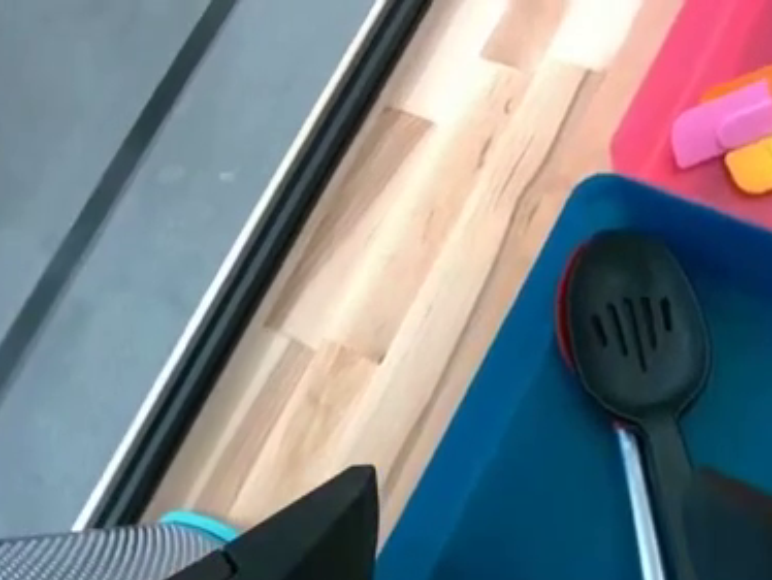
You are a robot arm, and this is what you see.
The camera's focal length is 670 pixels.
sideways move needed to align with the metal grater? Tell me briefly. -> Should be 18.4 cm to the left.
How far is the metal grater displaced vertically from the end effector's aim, in the end effector frame? Answer in a sentence. -> It's 11.5 cm down.
Along the line the hand is pointing, how far ahead of the fingertips does the metal grater lie? Tell me briefly. -> Around 13.0 cm forward.
